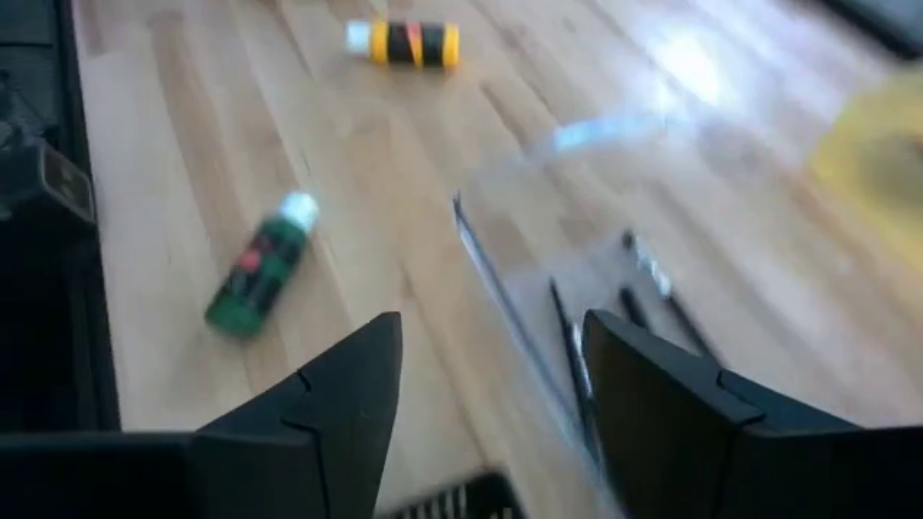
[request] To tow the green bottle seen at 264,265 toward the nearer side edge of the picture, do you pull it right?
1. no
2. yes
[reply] 1. no
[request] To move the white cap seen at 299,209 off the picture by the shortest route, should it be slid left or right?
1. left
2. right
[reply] 1. left
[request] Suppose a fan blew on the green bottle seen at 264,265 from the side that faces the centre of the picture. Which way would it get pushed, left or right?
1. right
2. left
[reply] 2. left
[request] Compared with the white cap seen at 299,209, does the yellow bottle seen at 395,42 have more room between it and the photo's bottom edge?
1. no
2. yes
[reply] 2. yes
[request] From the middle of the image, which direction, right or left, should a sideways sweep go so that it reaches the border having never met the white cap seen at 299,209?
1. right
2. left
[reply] 1. right
